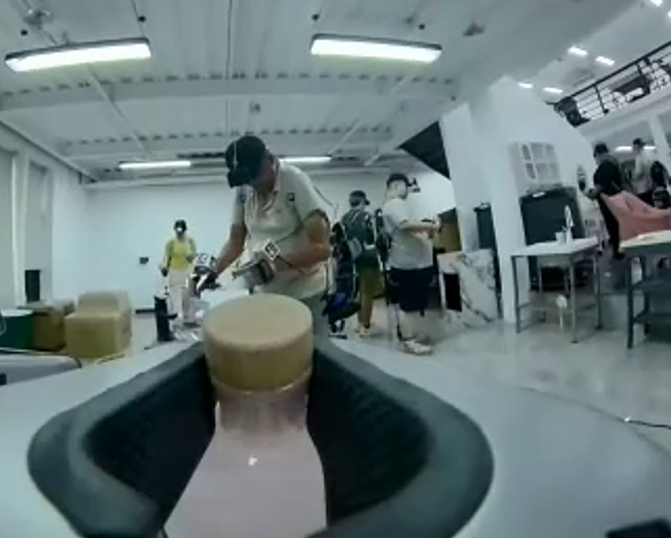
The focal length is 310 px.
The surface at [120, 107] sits 266 centimetres from the camera.
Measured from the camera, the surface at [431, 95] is 331 centimetres away.
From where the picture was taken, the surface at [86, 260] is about 390 centimetres away.
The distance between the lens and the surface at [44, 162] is 306 centimetres.
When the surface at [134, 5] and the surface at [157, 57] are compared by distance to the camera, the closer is the surface at [134, 5].
